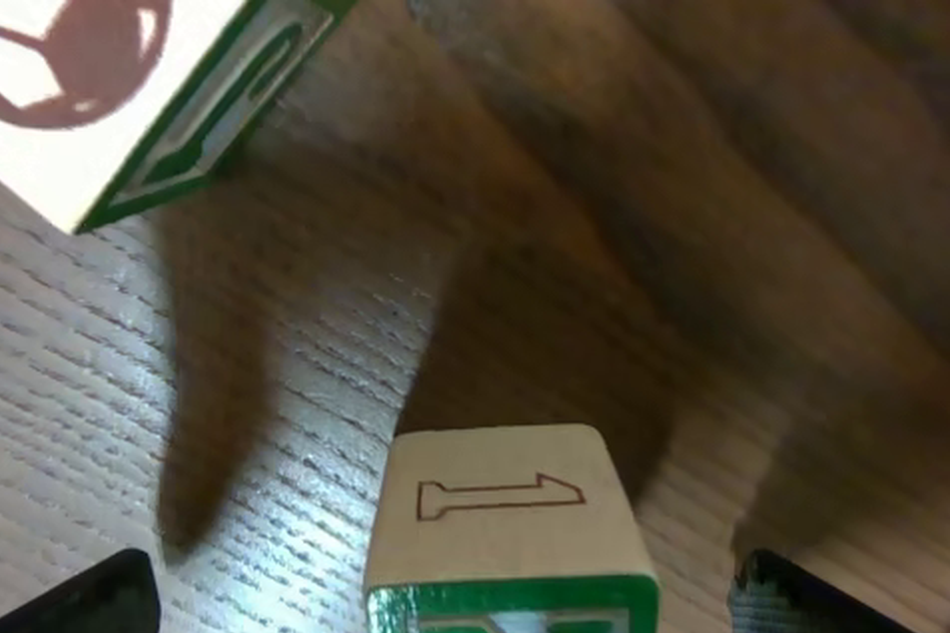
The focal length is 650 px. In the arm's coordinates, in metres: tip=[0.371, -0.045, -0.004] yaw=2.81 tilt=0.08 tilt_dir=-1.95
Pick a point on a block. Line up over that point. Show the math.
Block: at (511, 596)
Where the gripper would land: (434, 563)
Gap right in the picture ≈ 0.008 m
Gap up in the picture ≈ 0.021 m (measured parallel to the ground, though from here the point appears below the landing spot)
Picture right, in the arm's axes = (cos(yaw), sin(yaw)) = (cos(2.81), sin(2.81)) = (-0.946, 0.326)
Picture up, in the arm's axes = (-sin(yaw), cos(yaw)) = (-0.326, -0.946)
Move = gap right × picture right + gap up × picture up = 0.008 × (-0.946, 0.326) + 0.021 × (-0.326, -0.946) = (-0.014, -0.017) m
Goal = tip + move = (0.371, -0.045) + (-0.014, -0.017) = (0.357, -0.062) m
Length of the move = √((-0.014)² + (-0.017)²) = 0.022 m
Lined up already (within 0.02 m)? 0.022 ≥ 0.02, so no
